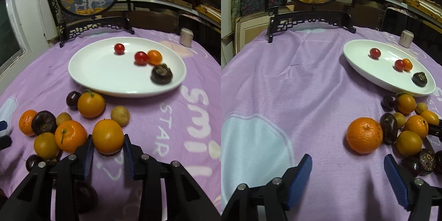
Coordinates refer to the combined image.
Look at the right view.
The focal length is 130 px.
[request] Before I pick it up, is the big mandarin at (x=364, y=135) wider than 8 centimetres? True or false?
[reply] False
[request] What distance is the big mandarin at (x=364, y=135) from the camera at?
[reply] It's roughly 14 centimetres from the lens.
